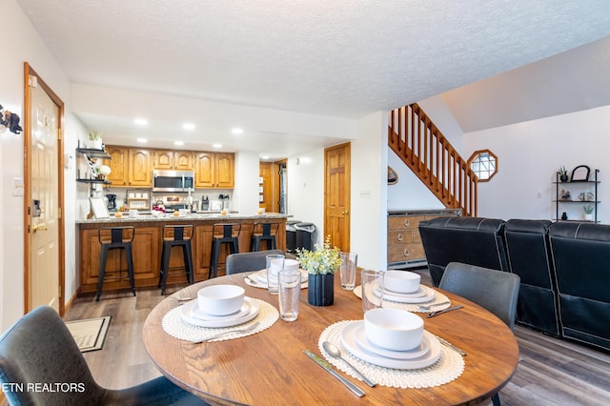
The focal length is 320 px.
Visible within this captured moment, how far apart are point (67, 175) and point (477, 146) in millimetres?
8150

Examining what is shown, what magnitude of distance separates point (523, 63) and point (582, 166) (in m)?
4.58

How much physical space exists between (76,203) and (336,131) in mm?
3636

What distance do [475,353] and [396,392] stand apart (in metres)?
0.33

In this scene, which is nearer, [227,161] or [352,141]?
[352,141]

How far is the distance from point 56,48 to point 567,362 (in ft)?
15.5

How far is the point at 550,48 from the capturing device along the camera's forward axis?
271 cm

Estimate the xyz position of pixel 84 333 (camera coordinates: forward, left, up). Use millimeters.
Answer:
(2740, 1895, -1117)

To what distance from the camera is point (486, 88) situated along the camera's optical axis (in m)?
6.83

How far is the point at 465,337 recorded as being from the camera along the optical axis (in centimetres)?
100

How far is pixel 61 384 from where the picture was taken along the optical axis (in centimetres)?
90

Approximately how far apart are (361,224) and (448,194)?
7.32 ft

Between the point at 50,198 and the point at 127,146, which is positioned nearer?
the point at 50,198

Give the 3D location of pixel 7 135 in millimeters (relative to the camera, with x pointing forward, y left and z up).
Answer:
(1892, 1766, 398)

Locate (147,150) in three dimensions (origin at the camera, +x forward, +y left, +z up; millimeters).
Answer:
(6336, 3132, 1050)

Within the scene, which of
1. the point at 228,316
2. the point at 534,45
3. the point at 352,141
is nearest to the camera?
the point at 228,316

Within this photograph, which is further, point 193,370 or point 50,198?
point 50,198

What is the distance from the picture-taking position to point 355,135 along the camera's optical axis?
17.0 feet

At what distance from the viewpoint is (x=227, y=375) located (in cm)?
78

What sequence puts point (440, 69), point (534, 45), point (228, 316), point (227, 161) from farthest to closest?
point (227, 161)
point (440, 69)
point (534, 45)
point (228, 316)

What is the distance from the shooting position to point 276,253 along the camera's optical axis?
6.86 ft

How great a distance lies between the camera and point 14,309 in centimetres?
200

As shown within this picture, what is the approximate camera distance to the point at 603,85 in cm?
556
